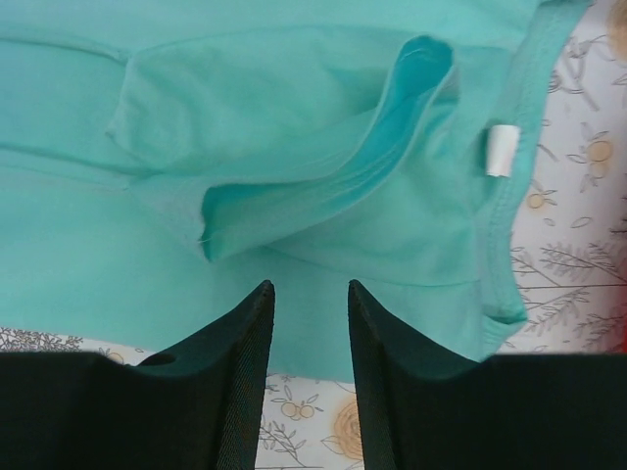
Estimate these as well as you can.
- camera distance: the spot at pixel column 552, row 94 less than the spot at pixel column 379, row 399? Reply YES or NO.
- NO
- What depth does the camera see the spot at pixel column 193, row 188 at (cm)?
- 16.9 centimeters
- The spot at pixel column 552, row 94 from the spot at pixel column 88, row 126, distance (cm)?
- 24.4 centimeters
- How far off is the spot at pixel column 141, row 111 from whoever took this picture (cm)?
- 19.9 centimeters
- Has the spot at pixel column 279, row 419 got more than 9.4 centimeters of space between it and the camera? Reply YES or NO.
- YES
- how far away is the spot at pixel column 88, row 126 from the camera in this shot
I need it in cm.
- 20.0 centimeters
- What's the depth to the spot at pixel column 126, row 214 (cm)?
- 20.7 centimeters
